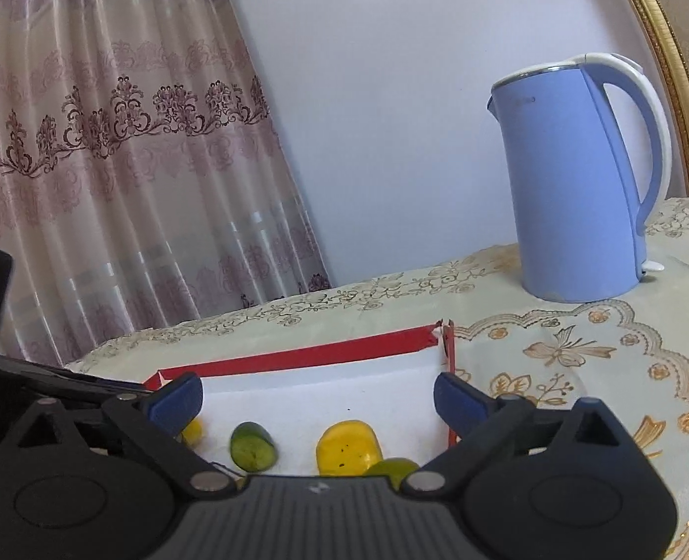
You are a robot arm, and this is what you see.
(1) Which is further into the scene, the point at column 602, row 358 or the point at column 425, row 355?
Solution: I think the point at column 425, row 355.
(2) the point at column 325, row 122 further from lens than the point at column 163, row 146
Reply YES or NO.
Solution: YES
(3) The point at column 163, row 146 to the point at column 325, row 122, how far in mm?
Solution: Best guess: 543 mm.
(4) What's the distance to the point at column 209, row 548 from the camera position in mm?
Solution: Around 38 mm.
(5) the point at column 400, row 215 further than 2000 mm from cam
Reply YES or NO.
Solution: NO
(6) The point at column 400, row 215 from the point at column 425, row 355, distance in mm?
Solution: approx 919 mm
